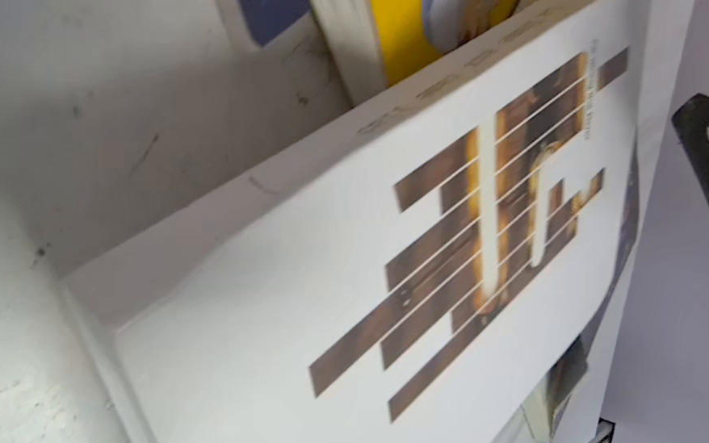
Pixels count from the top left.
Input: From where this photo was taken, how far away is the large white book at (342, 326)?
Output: 6.5 in
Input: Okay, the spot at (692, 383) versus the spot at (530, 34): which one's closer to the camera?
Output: the spot at (530, 34)
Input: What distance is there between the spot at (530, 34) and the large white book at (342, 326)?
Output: 4.9 in
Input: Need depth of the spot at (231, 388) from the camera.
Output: 5.3 in
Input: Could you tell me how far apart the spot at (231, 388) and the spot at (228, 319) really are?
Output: 0.7 in
